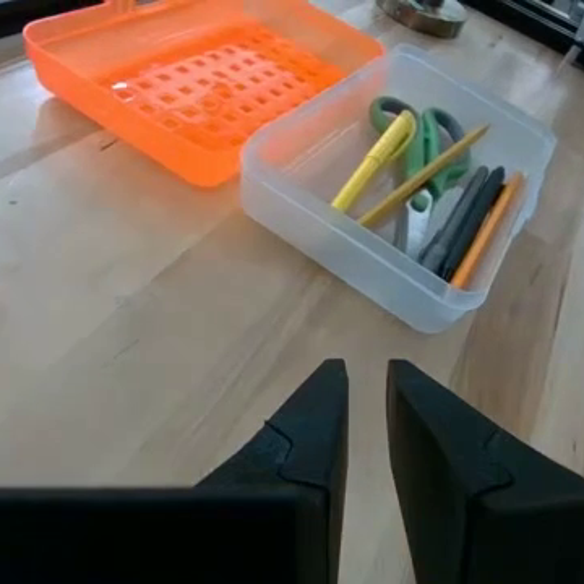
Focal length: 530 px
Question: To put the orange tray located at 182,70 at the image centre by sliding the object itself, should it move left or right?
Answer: right

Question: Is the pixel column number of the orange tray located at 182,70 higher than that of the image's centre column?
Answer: no

